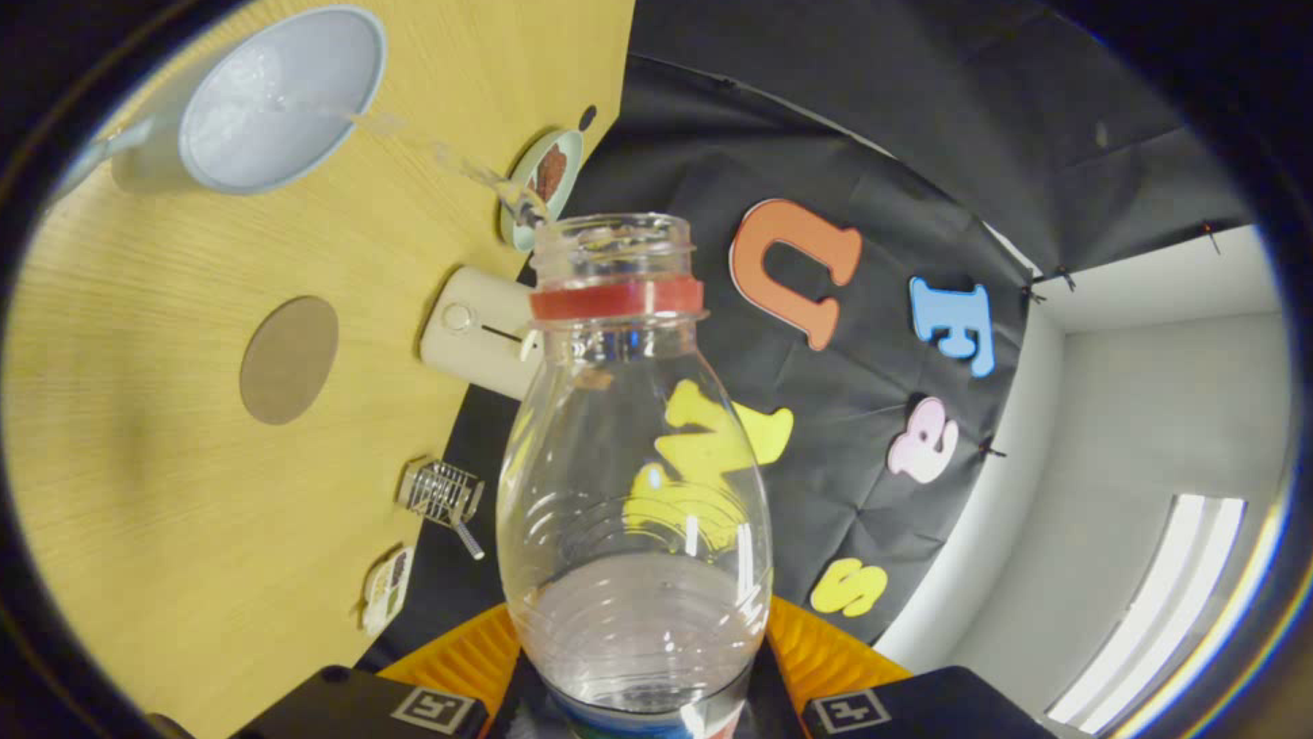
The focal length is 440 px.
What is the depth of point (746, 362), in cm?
87.1
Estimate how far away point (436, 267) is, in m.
0.440
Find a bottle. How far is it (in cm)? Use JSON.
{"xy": [628, 510], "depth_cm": 8.2}
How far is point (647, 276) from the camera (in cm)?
7.9
